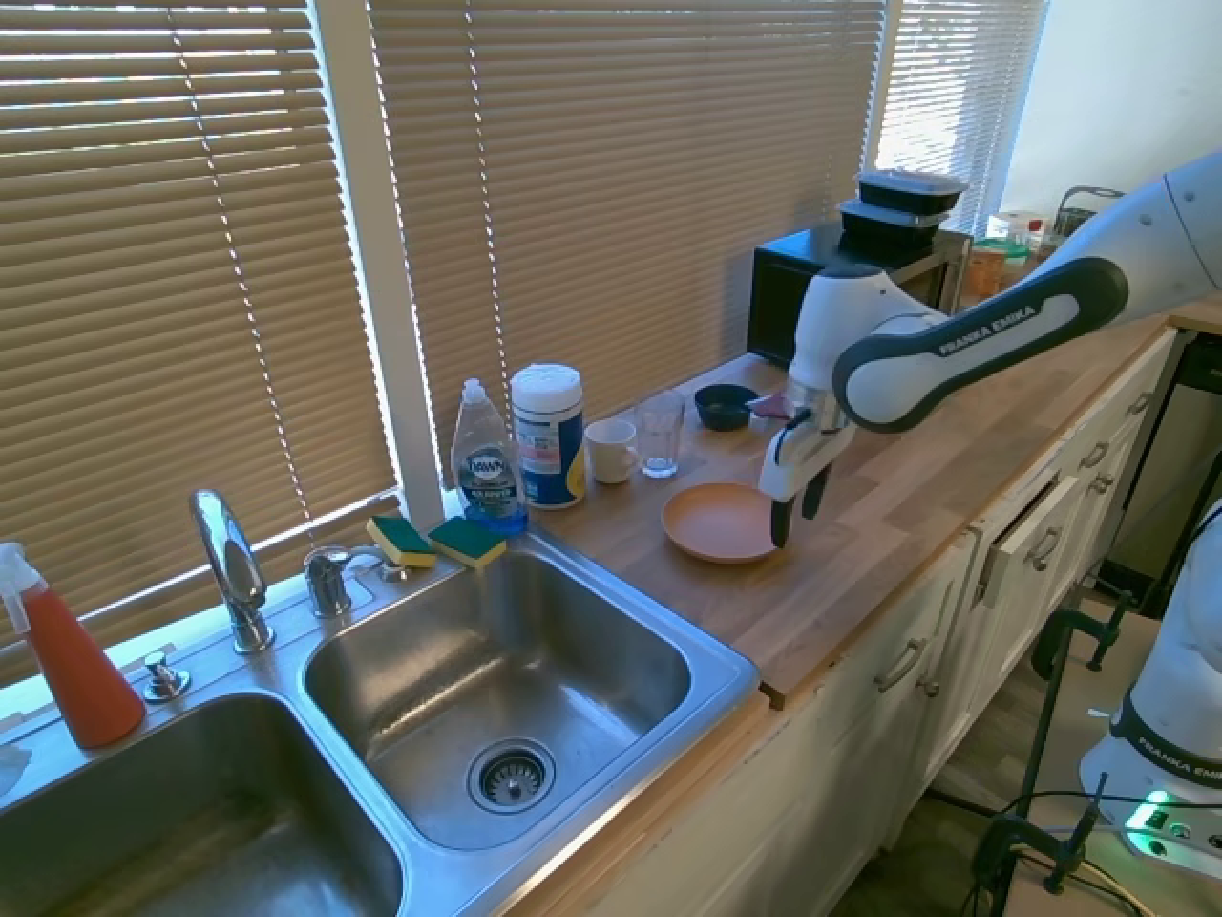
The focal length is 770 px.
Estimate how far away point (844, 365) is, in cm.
75.7
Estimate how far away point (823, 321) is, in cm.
82.6
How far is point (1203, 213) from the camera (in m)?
0.599
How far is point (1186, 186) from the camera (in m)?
0.610
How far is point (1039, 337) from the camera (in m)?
0.661
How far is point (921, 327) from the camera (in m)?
0.773
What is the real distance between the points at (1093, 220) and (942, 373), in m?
0.177
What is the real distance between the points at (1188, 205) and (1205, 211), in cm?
1.3
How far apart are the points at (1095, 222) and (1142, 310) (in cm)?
8.6
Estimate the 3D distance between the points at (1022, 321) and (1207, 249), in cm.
13.7
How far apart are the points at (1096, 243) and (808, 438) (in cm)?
33.4
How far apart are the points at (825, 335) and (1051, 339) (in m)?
0.227
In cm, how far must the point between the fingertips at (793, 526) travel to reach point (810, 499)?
4.6
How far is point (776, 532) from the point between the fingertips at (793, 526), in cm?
5.2
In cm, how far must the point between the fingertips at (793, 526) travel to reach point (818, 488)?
6.0
